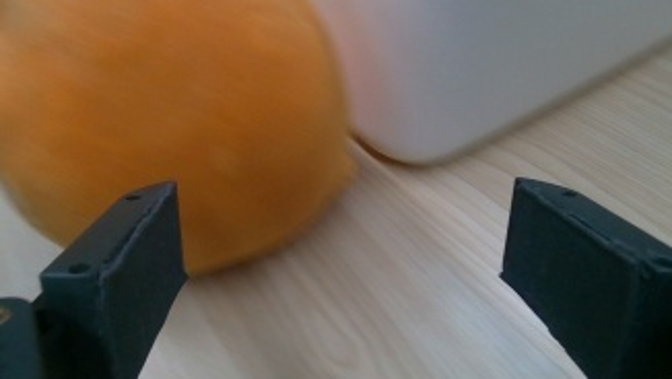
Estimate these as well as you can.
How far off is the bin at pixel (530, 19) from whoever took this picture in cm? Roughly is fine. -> 18 cm
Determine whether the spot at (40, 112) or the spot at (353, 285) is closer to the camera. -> the spot at (40, 112)
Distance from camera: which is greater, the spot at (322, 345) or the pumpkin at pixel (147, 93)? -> the spot at (322, 345)
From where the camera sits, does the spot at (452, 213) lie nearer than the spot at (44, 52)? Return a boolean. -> false
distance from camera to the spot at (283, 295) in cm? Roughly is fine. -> 18 cm
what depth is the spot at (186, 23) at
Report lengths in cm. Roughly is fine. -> 12 cm
